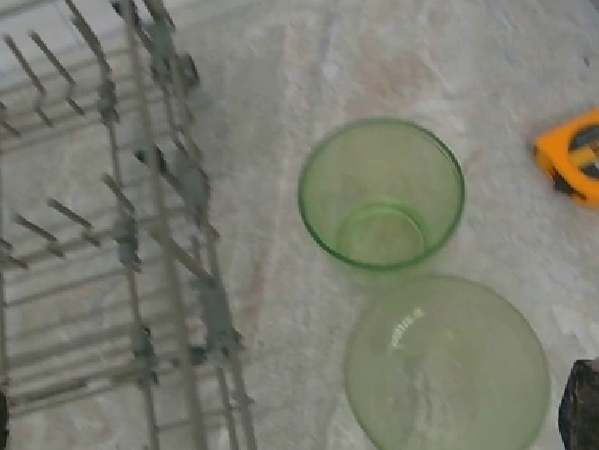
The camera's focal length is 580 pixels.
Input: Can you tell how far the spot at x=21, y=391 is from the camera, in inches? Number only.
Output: 15
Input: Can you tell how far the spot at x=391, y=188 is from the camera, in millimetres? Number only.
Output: 370
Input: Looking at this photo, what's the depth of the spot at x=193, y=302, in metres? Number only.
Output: 0.38
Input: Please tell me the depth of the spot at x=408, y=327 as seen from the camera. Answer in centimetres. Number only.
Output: 35
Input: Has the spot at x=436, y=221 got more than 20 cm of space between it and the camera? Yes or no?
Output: Yes
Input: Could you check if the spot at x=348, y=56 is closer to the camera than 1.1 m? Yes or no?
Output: Yes
